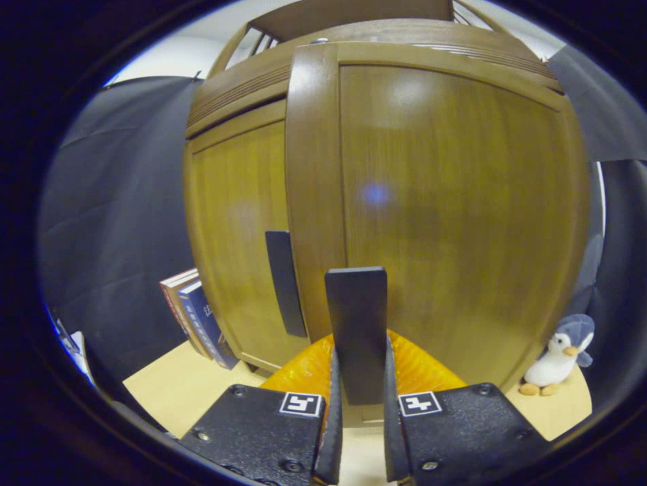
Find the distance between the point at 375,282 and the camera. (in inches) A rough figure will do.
4 inches.
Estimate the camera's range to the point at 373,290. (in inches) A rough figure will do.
Looks like 4 inches.
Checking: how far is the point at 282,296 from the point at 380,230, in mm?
~164 millimetres
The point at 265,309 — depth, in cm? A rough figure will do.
33 centimetres or so.
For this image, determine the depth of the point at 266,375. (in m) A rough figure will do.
Around 0.47 metres.
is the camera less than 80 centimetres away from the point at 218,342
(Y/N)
Y
